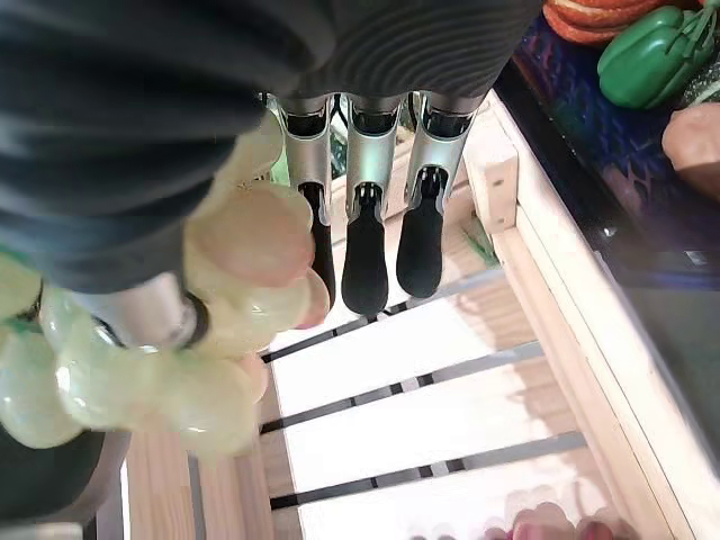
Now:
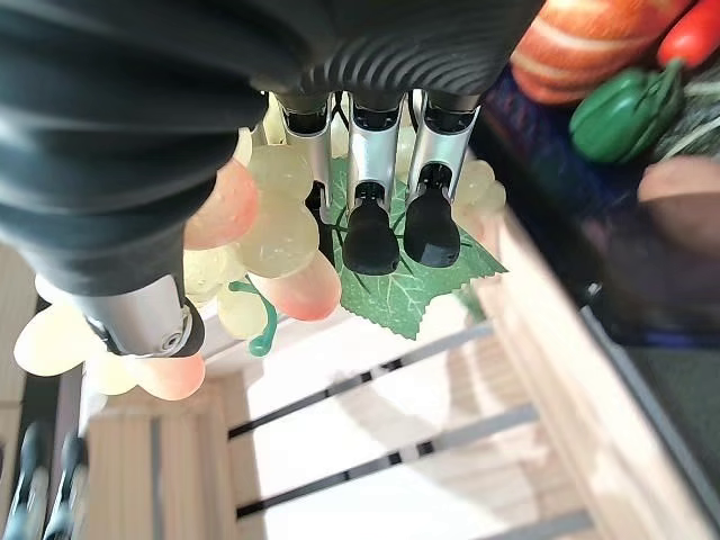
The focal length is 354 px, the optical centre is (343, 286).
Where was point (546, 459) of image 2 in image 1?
[546, 389]
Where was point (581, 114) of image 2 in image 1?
[609, 55]
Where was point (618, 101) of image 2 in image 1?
[648, 43]
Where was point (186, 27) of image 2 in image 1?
on the gripper
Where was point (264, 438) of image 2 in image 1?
[280, 372]
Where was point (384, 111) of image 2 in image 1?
on the gripper
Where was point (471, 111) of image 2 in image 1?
on the gripper
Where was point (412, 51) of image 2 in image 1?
on the gripper
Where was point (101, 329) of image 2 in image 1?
on the gripper
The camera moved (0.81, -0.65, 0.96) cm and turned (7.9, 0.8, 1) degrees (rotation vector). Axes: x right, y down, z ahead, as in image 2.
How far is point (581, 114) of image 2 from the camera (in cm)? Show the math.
Same point in image 1: (609, 55)
Lens distortion: small
Without the rotation = (609, 55) rotated by (-7.9, -0.8, -1) degrees = (579, 117)
Disparity in y = 117 - 114 = 3 px, too small to triangulate
Depth ≈ 30.4 cm
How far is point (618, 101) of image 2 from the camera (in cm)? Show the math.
Same point in image 1: (648, 43)
Lens distortion: small
Without the rotation = (648, 43) rotated by (-7.9, -0.8, -1) degrees = (613, 107)
Disparity in y = 107 - 101 = 6 px, too small to triangulate
Depth ≈ 27.6 cm
